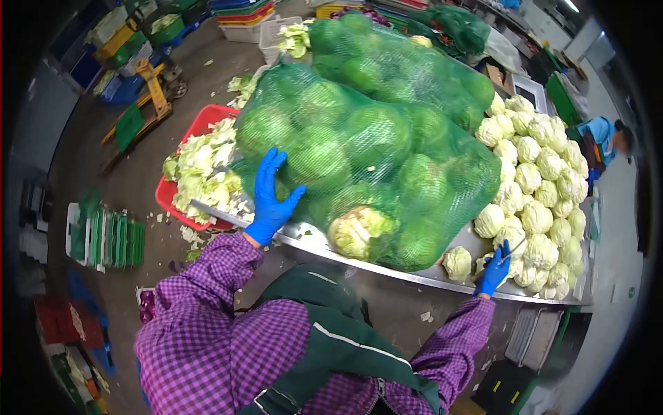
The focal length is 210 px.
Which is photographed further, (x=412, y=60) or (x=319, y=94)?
(x=412, y=60)

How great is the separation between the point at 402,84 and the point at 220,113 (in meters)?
0.931

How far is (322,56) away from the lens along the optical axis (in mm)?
612

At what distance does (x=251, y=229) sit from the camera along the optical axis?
1.277 feet

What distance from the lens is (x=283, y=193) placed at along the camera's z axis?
0.493 m

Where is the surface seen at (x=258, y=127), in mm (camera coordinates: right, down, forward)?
(-147, -161, 407)

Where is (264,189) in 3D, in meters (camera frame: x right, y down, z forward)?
(-0.119, -0.028, 0.382)

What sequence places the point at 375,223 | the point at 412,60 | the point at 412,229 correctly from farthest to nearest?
the point at 412,60, the point at 412,229, the point at 375,223

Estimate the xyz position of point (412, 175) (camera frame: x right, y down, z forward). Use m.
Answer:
(0.172, -0.060, 0.412)

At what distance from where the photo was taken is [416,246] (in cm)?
41.5

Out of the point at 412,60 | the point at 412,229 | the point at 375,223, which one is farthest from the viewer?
the point at 412,60

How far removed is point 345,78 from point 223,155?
1.596 ft

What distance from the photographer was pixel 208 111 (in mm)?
904

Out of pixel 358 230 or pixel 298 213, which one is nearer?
pixel 358 230

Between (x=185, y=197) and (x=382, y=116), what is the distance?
77.0cm

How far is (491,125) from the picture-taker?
604 mm

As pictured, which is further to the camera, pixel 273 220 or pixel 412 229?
pixel 412 229

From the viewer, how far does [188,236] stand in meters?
1.319

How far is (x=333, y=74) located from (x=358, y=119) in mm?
347

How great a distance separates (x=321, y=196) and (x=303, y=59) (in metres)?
0.676

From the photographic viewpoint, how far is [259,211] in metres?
0.390

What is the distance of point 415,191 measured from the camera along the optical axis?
40.2 centimetres

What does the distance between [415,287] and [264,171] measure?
4.497 ft
